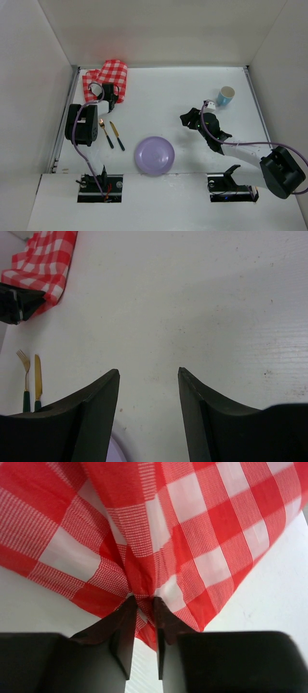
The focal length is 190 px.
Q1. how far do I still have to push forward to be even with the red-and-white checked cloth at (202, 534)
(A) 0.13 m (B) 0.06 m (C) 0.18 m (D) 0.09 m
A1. (B)

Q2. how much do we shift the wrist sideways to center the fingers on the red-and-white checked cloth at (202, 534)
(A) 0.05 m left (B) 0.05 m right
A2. (B)

